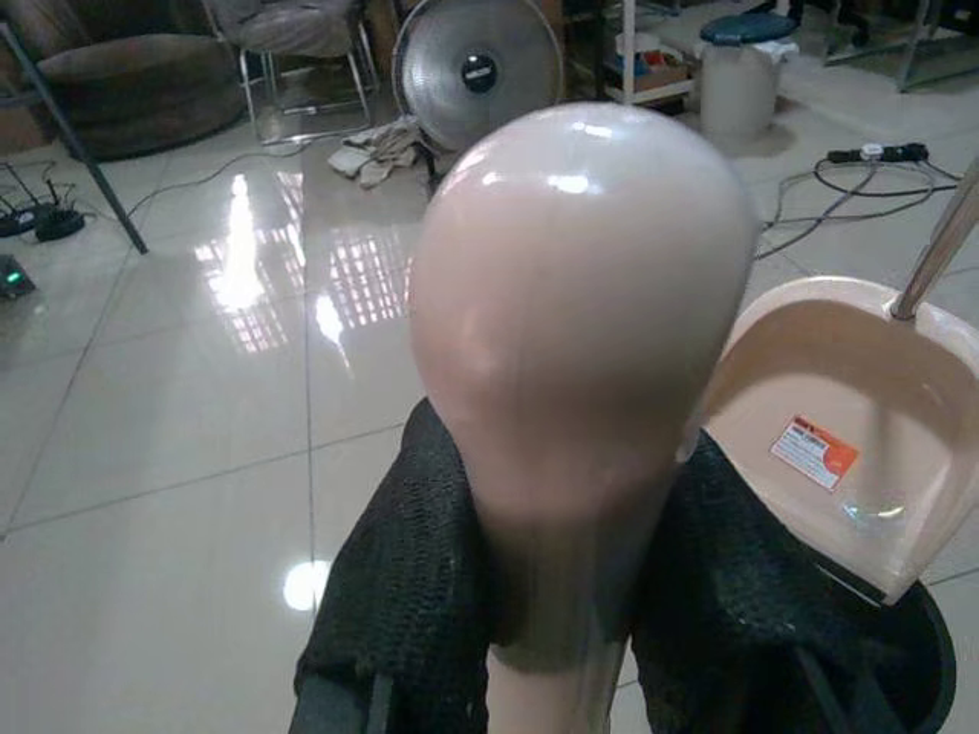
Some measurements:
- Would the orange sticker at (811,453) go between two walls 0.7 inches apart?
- No
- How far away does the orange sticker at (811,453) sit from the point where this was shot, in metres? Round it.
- 0.53 metres
